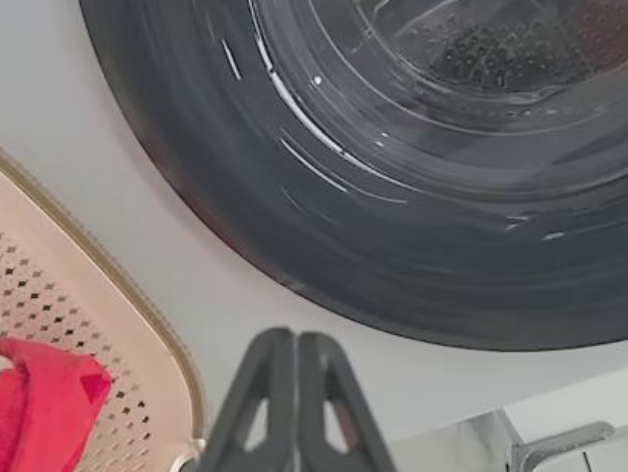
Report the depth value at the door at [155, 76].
422 millimeters, roughly.
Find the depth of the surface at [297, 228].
The depth is 452 millimeters.
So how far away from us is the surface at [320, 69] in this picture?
Close to 462 millimeters.
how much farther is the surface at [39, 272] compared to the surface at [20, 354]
Around 70 millimeters deeper.
